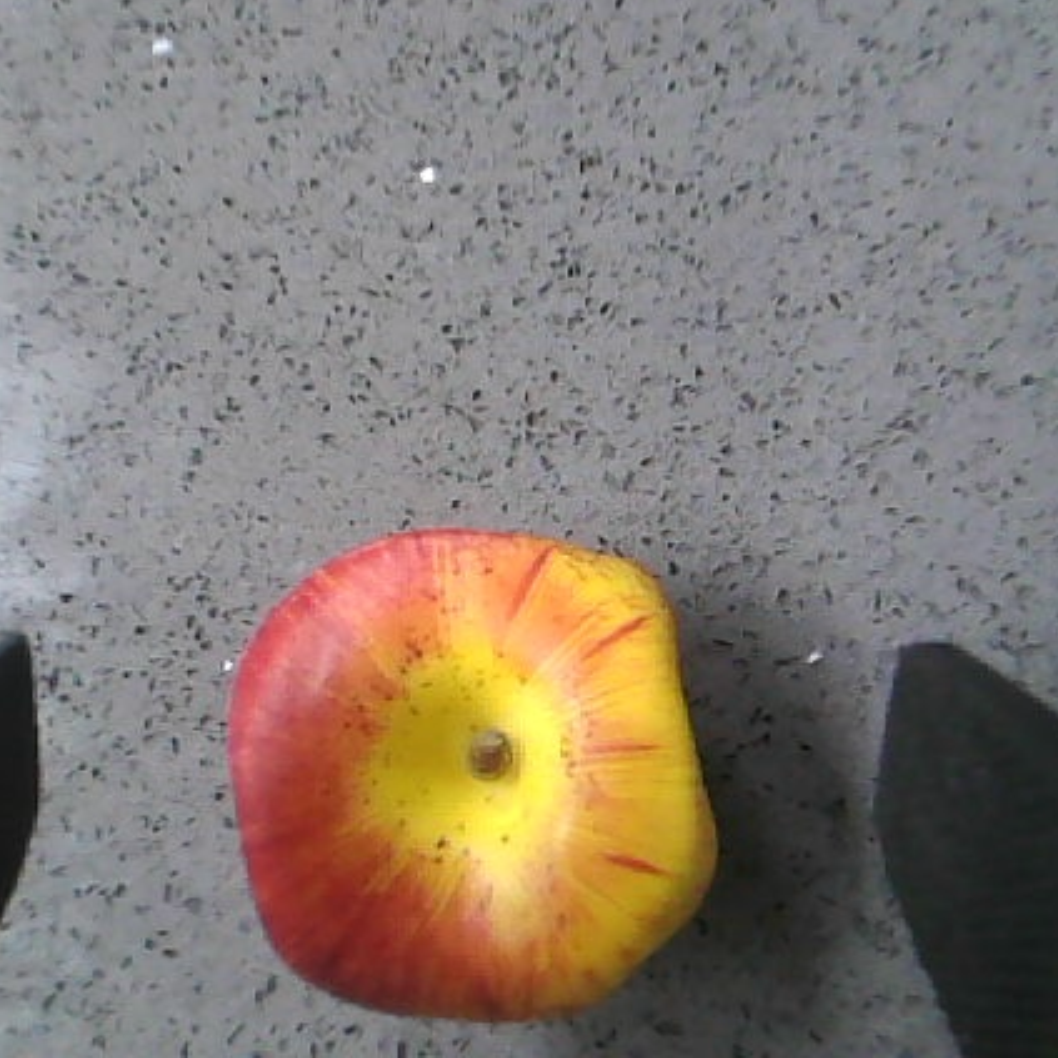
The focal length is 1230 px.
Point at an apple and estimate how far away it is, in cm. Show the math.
Location: (468, 796)
Edges: (237, 814), (691, 738)
Size in pixels = √((691 - 237)² + (814 - 738)²) = 460 px
Actual size ≈ 5.8 cm
Depth = focal length × actual size / size in pixels = 1230 × 5.8 / 460 = 15.5 cm
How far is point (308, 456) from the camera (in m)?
0.23
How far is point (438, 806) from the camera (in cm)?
15.7
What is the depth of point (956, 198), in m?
0.24
